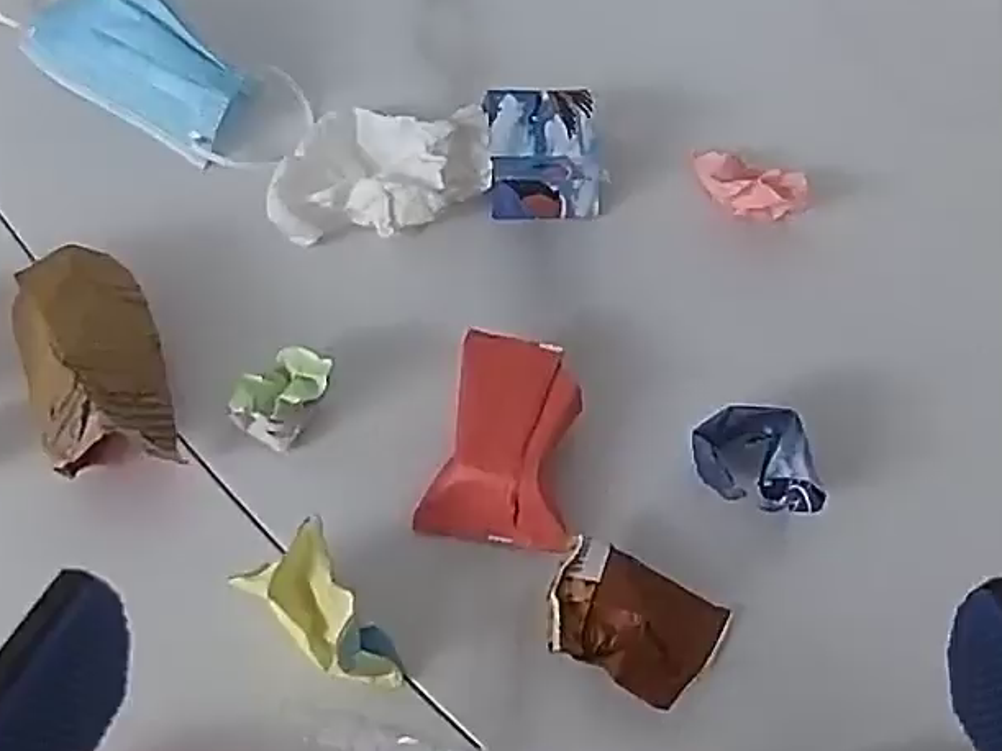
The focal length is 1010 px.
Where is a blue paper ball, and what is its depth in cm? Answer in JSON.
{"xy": [760, 461], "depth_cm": 37.5}
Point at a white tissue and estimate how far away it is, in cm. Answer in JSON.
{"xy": [382, 171], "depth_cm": 44.2}
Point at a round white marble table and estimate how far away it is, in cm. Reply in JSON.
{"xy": [883, 236], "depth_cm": 46.4}
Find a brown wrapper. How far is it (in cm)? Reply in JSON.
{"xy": [645, 622], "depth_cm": 33.1}
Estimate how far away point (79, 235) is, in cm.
43.6
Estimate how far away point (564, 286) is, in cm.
43.5
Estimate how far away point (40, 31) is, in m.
0.495
